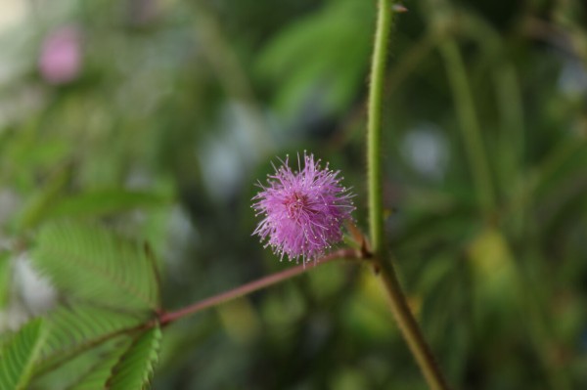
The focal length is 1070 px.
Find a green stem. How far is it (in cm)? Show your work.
Position in the image: (469, 126)
Endpoints: (447, 38), (490, 214)
Size in pixels = sqrt((490 - 447)^2 + (214 - 38)^2) = 181 px
Real size: about 5.2 cm
Depth = focal length * real size / size in pixels = 1070 * 5.2 / 181 = 30.7 cm
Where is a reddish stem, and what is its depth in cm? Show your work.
Position in the image: (256, 285)
Endpoints: (158, 319), (358, 250)
Size in pixels = sqrt((358 - 158)^2 + (319 - 250)^2) = 212 px
Real size: about 3.6 cm
Depth = focal length * real size / size in pixels = 1070 * 3.6 / 212 = 18.2 cm
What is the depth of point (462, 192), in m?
0.408
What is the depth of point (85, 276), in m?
0.211
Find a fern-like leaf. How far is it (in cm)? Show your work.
Position in the image: (97, 266)
Endpoints: (37, 240), (158, 293)
Size in pixels = sqrt((158 - 37)^2 + (293 - 240)^2) = 132 px
Real size: about 2.6 cm
Depth = focal length * real size / size in pixels = 1070 * 2.6 / 132 = 21.1 cm
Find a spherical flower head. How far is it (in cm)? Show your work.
Position in the image: (302, 209)
Endpoints: (281, 258), (327, 164)
Size in pixels = sqrt((327 - 281)^2 + (258 - 164)^2) = 105 px
Real size: about 1.7 cm
Depth = focal length * real size / size in pixels = 1070 * 1.7 / 105 = 17.3 cm
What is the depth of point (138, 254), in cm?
20.6
